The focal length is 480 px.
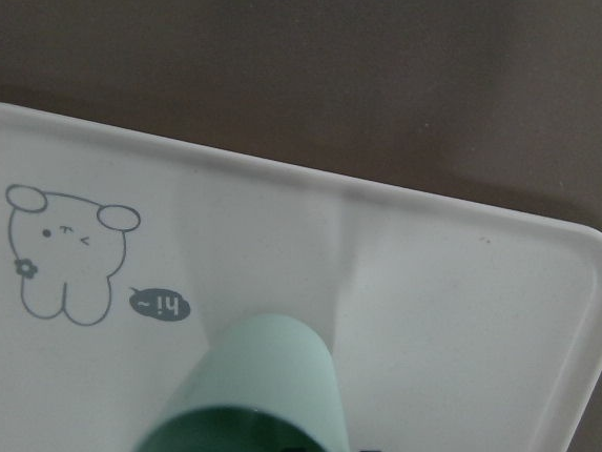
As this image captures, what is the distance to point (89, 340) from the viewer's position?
23.2 cm

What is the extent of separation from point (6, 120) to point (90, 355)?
0.115 metres

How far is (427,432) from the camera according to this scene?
0.246 meters

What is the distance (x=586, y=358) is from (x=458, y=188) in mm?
106

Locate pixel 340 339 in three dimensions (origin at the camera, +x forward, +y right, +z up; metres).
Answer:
(0.232, 0.019, -0.054)

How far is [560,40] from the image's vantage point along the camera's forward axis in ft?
0.643

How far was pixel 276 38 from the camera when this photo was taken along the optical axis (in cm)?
19.6

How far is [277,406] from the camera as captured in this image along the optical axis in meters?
0.159

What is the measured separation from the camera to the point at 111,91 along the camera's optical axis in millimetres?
201

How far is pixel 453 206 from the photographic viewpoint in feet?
0.696

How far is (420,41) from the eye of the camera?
0.196 meters

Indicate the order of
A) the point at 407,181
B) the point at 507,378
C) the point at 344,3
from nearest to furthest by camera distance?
the point at 344,3, the point at 407,181, the point at 507,378

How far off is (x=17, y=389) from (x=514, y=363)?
0.244m

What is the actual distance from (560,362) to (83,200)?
234 mm

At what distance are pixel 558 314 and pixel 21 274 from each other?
250mm

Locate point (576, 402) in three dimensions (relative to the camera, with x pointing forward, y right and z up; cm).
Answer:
(24.1, 13.5, -8.6)

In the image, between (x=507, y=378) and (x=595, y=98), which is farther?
(x=507, y=378)

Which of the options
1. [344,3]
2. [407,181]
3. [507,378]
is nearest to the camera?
[344,3]

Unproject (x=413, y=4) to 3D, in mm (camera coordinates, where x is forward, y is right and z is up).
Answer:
(192, 45, 88)

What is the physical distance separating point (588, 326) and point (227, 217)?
6.89 inches

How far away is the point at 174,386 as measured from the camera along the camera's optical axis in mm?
239

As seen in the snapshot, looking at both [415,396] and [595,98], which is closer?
[595,98]

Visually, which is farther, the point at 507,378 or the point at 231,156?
the point at 507,378
